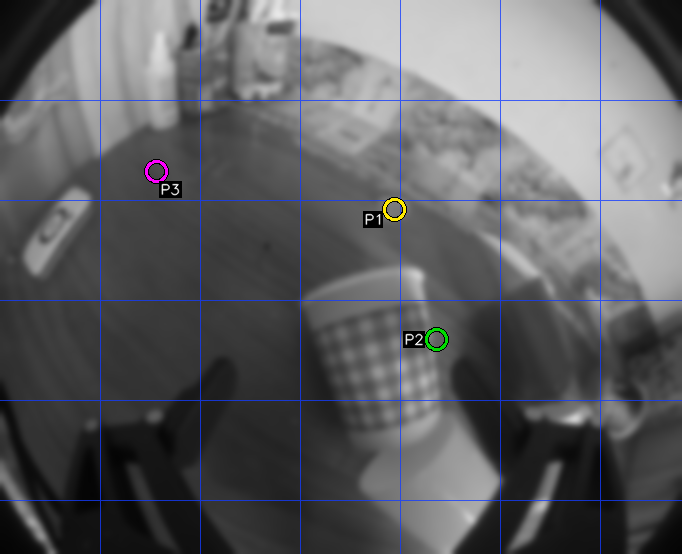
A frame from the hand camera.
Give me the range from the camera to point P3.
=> 198 mm
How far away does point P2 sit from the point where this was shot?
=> 190 mm
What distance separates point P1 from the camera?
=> 227 mm
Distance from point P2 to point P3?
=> 304 mm
